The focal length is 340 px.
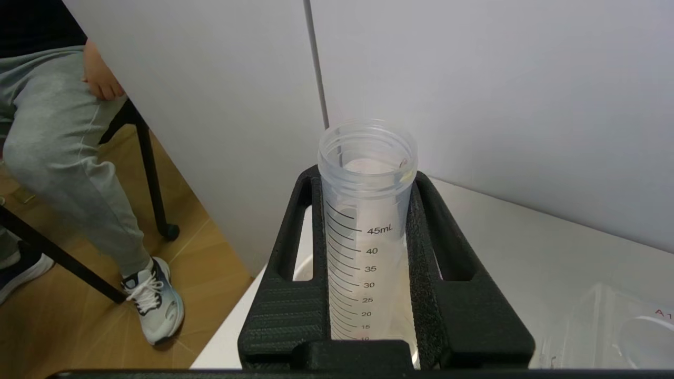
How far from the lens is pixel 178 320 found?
105.7 cm

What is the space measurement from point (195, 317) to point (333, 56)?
3.465 feet

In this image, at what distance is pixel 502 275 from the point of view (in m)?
0.261

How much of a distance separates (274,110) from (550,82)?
28.8 centimetres

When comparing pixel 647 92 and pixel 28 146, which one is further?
pixel 28 146

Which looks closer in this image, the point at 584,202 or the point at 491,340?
the point at 491,340

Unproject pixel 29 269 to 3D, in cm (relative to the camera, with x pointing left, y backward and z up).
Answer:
(119.8, -132.4, -32.4)

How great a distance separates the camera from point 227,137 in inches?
21.20

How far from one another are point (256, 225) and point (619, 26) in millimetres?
713

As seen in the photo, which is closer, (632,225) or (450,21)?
(450,21)

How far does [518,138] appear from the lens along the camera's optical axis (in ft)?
0.869

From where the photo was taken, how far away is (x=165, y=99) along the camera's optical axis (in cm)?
55.0

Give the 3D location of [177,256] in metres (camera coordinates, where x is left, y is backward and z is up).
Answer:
(0.575, -1.247, -0.255)

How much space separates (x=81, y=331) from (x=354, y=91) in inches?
51.64

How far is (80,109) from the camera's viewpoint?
0.794 meters

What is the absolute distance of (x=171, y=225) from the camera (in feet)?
4.289

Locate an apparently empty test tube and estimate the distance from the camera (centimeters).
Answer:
(366, 210), 11.0 centimeters

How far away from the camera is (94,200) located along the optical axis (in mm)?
867
